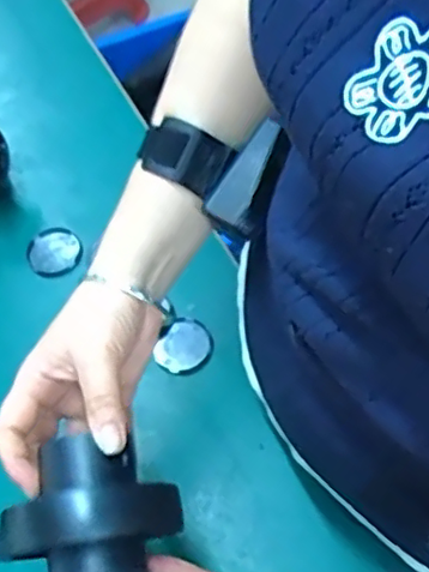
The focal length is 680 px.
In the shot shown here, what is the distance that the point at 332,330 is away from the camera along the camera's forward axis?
1.014ft

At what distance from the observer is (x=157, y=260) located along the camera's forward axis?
16.35 inches

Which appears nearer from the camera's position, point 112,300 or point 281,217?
point 281,217

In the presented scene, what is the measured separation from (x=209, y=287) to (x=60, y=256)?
0.148 m

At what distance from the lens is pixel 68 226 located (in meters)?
0.655

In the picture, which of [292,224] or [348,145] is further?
[292,224]

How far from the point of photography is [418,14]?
20.5 centimetres

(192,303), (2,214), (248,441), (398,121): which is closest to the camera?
(398,121)

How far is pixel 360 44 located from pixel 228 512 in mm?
378

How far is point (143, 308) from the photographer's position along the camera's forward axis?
41.0 cm

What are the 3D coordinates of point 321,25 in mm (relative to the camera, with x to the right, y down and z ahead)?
(34, -83, 226)

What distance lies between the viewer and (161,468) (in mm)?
525

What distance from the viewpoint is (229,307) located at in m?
0.589

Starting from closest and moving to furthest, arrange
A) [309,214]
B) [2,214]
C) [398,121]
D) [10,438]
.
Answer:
[398,121]
[309,214]
[10,438]
[2,214]

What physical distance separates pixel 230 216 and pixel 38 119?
1.375 ft

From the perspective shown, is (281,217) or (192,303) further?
(192,303)

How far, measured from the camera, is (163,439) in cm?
54.0

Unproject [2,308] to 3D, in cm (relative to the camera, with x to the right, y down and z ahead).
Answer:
(-19.1, 2.1, 62.0)

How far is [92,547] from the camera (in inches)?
13.51

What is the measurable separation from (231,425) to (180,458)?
0.049 meters

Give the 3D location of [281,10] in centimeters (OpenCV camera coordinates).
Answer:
(2.2, -9.2, 23.7)

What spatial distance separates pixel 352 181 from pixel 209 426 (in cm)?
36.2

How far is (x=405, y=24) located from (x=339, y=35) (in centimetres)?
2.2
